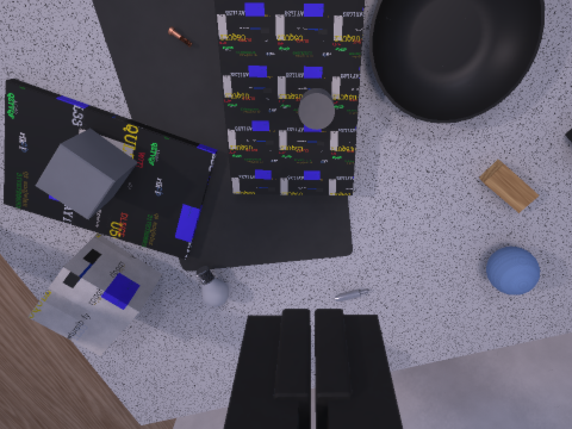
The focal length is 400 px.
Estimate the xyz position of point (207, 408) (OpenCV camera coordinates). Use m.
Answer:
(-0.122, 0.307, 0.643)

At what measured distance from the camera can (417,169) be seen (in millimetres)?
434

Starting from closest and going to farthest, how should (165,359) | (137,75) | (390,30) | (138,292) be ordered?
(390,30), (137,75), (138,292), (165,359)

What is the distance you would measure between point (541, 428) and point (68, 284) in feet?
2.056

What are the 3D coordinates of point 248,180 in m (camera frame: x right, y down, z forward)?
(-0.039, -0.036, 0.430)

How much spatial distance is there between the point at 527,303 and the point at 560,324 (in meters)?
0.065

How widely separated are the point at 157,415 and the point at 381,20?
0.653 meters

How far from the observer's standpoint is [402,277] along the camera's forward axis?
501 mm

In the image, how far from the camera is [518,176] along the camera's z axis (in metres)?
0.428

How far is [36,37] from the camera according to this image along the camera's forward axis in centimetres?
40.4

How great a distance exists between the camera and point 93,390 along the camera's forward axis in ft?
5.842

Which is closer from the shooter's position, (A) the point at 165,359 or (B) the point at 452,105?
(B) the point at 452,105

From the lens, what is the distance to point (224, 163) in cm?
44.8

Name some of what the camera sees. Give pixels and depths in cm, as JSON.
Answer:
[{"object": "bolt", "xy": [179, 36], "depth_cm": 38.5}, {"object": "cube", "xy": [86, 173], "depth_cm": 39.1}, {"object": "bowl", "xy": [453, 54], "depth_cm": 37.3}, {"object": "cap", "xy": [316, 109], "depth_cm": 36.3}, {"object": "book", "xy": [274, 85], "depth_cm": 38.2}, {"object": "block", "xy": [508, 186], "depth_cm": 41.7}]

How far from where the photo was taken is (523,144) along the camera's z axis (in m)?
0.411

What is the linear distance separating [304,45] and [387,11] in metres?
0.080

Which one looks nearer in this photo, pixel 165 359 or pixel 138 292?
pixel 138 292

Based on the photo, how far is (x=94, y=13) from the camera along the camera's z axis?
39.0 centimetres
